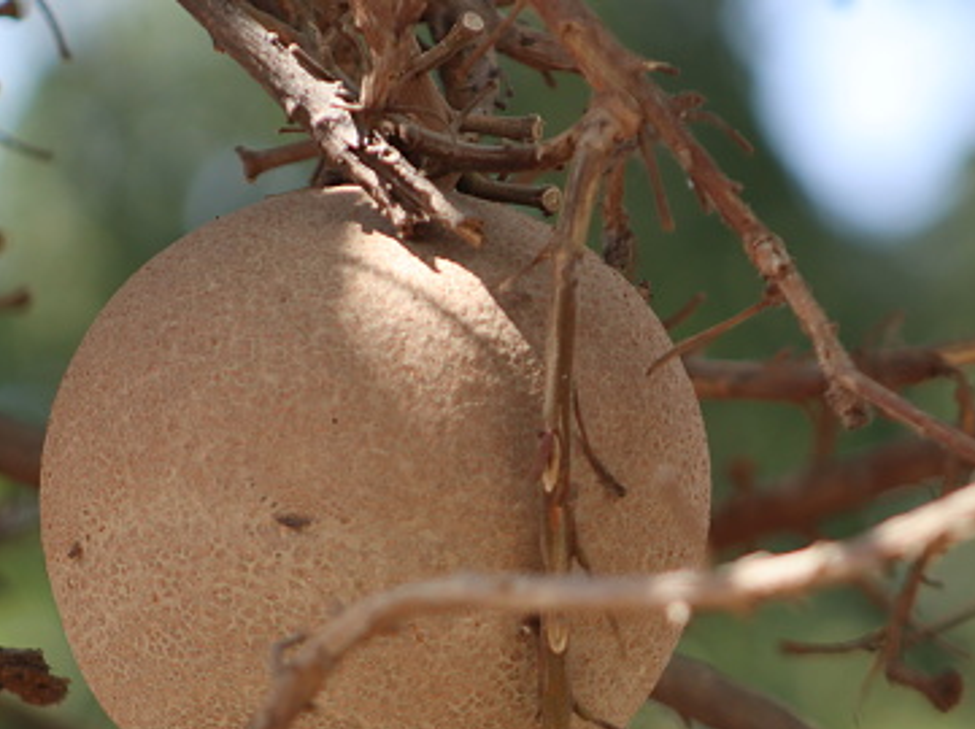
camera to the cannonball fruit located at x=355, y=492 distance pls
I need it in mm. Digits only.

694

